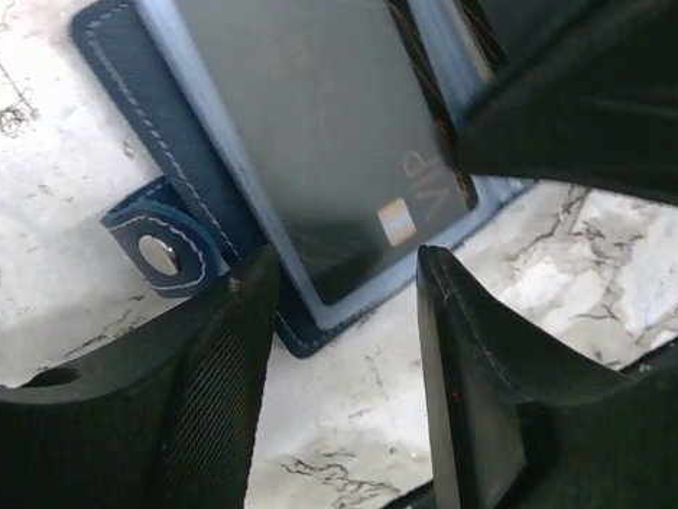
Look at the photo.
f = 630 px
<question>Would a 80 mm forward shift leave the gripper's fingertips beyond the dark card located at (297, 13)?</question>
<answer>Yes</answer>
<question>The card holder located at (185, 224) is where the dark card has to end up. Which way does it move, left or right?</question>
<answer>left</answer>
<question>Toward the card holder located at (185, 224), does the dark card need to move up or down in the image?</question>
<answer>down</answer>
